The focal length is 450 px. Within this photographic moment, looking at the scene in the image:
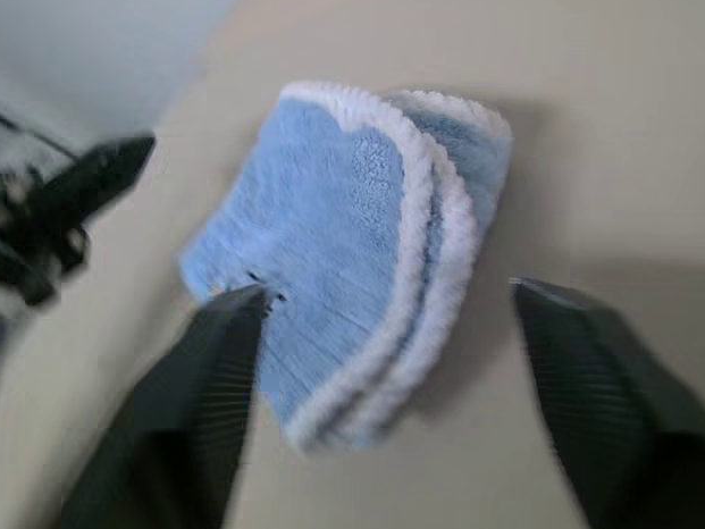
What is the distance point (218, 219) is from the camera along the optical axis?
260 millimetres

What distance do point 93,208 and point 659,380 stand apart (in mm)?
271

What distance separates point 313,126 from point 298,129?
1.5 centimetres

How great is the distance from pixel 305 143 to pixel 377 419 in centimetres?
12.7

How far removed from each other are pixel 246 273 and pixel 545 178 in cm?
13.7

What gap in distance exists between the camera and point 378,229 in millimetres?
152

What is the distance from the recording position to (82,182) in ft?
0.806

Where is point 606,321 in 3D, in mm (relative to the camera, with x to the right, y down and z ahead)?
(42, 10, 74)

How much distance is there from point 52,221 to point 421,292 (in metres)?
0.218

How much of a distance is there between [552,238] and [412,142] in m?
0.052

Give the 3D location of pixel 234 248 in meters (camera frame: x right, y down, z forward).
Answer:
(-0.063, -0.009, 0.238)

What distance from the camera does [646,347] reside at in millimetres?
71

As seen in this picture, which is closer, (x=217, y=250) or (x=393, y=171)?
(x=393, y=171)

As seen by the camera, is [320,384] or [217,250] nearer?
[320,384]

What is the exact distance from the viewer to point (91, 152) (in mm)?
251

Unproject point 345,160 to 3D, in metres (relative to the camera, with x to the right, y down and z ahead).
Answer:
(-0.003, -0.041, 0.175)

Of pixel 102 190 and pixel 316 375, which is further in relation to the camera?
pixel 102 190

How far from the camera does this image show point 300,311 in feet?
0.547

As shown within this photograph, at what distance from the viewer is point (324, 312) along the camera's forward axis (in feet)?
0.516

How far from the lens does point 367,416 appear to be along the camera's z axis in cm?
12.9

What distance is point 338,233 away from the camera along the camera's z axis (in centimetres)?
17.0
